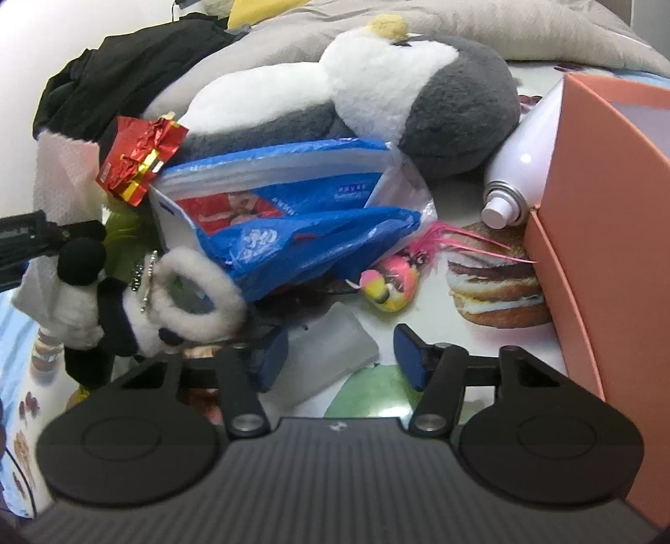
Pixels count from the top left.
Need to know the nearer one: pixel (452, 40) or pixel (75, 296).
=> Pixel (75, 296)
closest to cam between pixel (544, 434) and pixel (227, 309)?
=> Pixel (544, 434)
Is pixel (295, 395) nearer the camera than pixel (312, 57), or is it the reverse?
=> Pixel (295, 395)
So how far away from us is pixel (394, 103) in this picture?
=> About 15.9 cm
Estimate the distance that separates pixel (394, 103) and pixel (295, 395).
=> About 17.4 cm
Measure how far pixel (75, 296) and pixel (544, 434) are from each other.
=> About 22.0 cm
